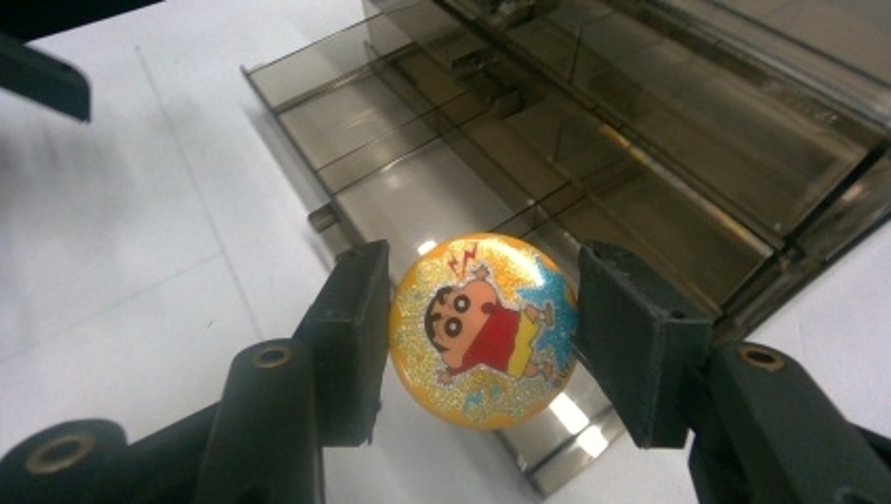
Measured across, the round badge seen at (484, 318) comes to 1.4 inches.
